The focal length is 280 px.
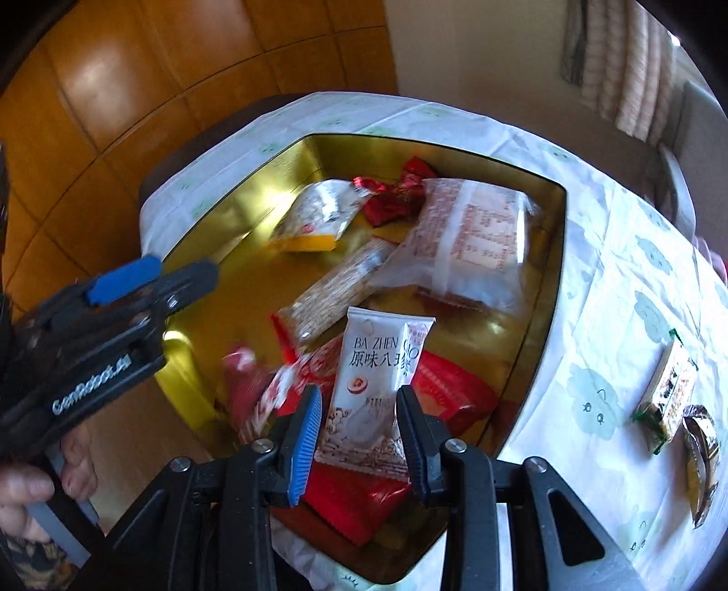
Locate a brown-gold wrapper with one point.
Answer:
(703,458)

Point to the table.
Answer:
[614, 290]

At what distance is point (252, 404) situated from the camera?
0.145 meters

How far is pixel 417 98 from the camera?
124.5 cm

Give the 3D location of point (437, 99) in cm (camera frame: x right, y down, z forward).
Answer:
(44.0, -120.9, 115.0)

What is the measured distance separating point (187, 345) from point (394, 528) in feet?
0.710

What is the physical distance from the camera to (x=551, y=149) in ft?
0.874

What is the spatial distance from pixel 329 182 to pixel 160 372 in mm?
200

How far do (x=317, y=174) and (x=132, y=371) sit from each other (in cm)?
29.8

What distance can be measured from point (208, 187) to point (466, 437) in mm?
471

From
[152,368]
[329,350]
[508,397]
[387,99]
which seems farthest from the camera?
[387,99]

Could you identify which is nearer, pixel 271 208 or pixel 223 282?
pixel 223 282

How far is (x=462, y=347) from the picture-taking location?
170 millimetres

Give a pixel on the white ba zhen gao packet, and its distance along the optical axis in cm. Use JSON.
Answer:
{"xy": [379, 385], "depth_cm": 13.2}

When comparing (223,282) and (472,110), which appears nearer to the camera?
(223,282)

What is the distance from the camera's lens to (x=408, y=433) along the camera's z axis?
9.0 centimetres

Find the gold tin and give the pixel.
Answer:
[558,254]

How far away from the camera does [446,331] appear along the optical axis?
0.178m

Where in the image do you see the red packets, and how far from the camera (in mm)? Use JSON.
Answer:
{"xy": [451, 395], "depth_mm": 138}

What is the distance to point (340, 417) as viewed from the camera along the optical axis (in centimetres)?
13.1

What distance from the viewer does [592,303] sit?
0.165 meters

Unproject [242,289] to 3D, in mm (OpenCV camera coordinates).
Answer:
(-101, -24, 231)
